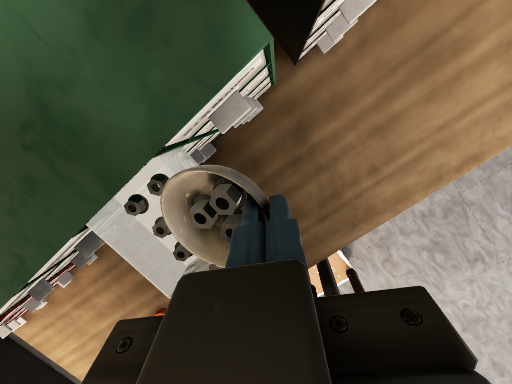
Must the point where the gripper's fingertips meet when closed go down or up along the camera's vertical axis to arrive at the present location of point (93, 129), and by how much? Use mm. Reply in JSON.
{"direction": "up", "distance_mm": 66}

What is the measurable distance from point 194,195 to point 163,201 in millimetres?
24

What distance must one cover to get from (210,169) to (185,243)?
7.5 cm

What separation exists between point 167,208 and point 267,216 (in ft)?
0.255

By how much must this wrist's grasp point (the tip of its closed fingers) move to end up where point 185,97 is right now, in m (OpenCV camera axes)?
(-0.061, -0.086, 0.018)

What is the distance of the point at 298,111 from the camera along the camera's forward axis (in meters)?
0.456

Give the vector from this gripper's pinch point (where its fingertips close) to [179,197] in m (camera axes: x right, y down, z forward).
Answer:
(-0.066, -0.011, 0.019)

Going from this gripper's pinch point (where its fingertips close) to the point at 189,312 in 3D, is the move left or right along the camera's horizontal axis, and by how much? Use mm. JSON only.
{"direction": "left", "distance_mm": 22}

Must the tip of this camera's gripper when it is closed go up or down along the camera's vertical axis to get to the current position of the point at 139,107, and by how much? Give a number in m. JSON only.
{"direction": "up", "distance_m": 0.080}

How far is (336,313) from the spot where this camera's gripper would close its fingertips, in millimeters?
97

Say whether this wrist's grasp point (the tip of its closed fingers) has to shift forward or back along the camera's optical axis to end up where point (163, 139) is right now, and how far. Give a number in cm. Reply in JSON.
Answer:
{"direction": "forward", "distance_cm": 3.0}

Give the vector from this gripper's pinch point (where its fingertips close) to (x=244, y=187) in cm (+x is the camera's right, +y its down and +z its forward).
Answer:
(-1.5, -1.8, -2.1)

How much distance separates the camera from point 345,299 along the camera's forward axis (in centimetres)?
6.6

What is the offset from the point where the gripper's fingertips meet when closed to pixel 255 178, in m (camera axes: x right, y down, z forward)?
(-0.009, -0.045, 0.352)

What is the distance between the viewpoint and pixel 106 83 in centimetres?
17.6

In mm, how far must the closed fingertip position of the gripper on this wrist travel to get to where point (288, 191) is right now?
362

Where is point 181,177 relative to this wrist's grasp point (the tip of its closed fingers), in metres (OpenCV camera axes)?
(-0.058, -0.025, -0.001)

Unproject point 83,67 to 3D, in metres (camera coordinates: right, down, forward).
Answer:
(-0.129, -0.093, 0.174)

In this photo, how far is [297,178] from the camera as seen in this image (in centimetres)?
50.2

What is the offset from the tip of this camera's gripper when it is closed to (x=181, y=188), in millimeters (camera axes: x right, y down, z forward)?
(-63, -18, 14)
